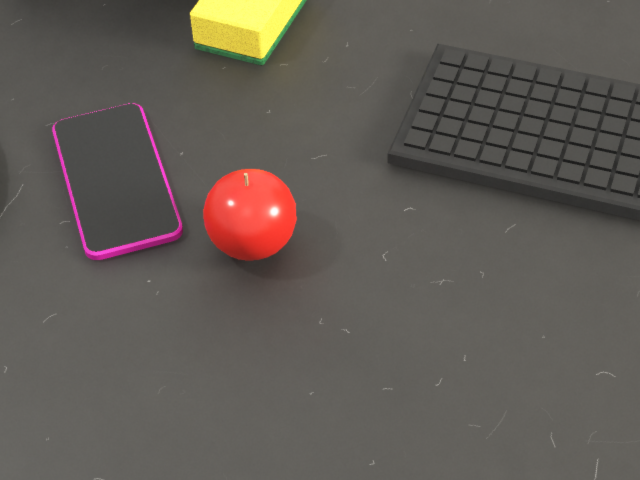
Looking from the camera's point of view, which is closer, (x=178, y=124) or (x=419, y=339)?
(x=419, y=339)

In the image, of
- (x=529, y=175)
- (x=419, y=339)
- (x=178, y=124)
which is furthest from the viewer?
(x=178, y=124)

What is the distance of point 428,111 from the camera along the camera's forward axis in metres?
0.975

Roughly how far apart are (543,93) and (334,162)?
0.550 ft

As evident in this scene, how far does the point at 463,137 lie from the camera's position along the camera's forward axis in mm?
956

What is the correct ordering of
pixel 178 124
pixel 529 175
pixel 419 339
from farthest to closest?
1. pixel 178 124
2. pixel 529 175
3. pixel 419 339

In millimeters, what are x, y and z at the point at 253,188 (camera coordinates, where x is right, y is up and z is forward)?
(-44, 34, 870)

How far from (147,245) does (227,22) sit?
0.694ft

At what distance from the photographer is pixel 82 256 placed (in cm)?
91.3

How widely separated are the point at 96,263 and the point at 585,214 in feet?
1.135

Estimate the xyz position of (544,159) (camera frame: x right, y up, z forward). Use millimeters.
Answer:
(162, 58, 937)

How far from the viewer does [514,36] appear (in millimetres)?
1055

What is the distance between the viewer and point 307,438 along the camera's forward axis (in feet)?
2.647

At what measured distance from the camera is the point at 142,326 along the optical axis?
87.0cm

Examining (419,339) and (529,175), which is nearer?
(419,339)

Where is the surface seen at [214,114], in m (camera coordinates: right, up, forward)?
(-0.081, 0.097, 1.005)

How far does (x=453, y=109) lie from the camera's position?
0.975 metres

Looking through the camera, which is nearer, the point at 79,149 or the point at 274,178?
the point at 274,178

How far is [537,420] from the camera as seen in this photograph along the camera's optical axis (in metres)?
0.810

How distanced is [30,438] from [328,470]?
188mm

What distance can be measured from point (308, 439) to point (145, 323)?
0.474 feet

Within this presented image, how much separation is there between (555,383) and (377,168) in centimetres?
22.3

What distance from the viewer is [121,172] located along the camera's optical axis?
955 millimetres
